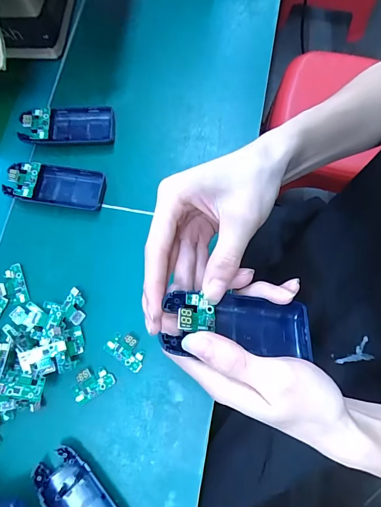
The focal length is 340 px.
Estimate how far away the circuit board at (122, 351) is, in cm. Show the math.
Edges: (107, 341), (141, 369)
True size ≈ 4.2 cm
Apparent size = √((141 - 107)² + (369 - 341)²) = 44 px
Distance from the camera = focal length · true size / apparent size = 340 · 4.2 / 44 = 32.5 cm
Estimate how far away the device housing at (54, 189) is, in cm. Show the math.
Edges: (7, 178), (105, 192)
True size ≈ 10.5 cm
Apparent size = √((105 - 7)² + (192 - 178)²) = 99 px
Distance from the camera = focal length · true size / apparent size = 340 · 10.5 / 99 = 36.1 cm
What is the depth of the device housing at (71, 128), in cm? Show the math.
Edges: (21, 125), (115, 125)
True size ≈ 10.4 cm
Apparent size = 115 - 21 = 94 px
Distance from the camera = focal length · true size / apparent size = 340 · 10.4 / 94 = 37.6 cm
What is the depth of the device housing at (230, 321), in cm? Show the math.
Edges: (159, 333), (311, 340)
True size ≈ 10.1 cm
Apparent size = √((311 - 159)² + (340 - 333)²) = 152 px
Distance from the camera = focal length · true size / apparent size = 340 · 10.1 / 152 = 22.6 cm
